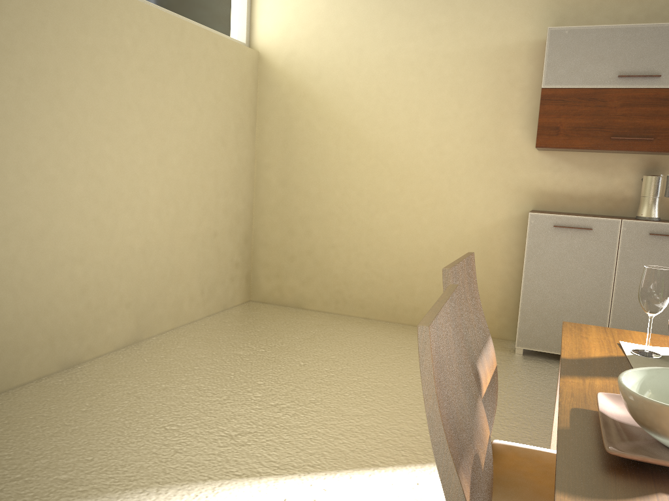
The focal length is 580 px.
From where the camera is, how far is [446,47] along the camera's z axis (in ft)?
14.5

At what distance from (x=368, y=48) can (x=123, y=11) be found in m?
1.93

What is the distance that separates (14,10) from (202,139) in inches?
66.0

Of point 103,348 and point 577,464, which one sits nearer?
point 577,464

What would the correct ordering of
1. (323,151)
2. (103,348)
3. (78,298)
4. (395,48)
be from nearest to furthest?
(78,298), (103,348), (395,48), (323,151)

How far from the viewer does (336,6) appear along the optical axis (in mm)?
4693

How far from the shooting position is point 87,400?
9.68 feet

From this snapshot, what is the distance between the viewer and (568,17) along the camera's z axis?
4.08 metres

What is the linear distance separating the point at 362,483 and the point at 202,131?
2.95 metres

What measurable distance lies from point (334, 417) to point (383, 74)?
2842 mm

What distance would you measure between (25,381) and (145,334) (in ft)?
3.13

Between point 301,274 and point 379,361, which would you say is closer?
point 379,361

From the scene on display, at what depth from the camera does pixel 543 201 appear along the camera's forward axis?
4.27 meters

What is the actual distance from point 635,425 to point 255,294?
4.40 metres

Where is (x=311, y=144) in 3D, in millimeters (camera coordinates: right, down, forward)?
(-196, -899, 4906)

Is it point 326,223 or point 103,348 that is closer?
point 103,348

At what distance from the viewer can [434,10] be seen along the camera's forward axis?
4412mm

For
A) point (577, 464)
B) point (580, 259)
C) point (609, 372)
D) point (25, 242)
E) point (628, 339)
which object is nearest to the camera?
point (577, 464)

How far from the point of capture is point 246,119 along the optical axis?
194 inches

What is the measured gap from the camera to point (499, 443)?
167 centimetres

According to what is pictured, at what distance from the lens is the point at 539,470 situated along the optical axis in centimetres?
151

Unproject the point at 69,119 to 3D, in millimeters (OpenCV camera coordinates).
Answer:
(-1462, -723, 3198)

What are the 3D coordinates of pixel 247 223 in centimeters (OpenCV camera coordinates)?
(-76, -24, 512)
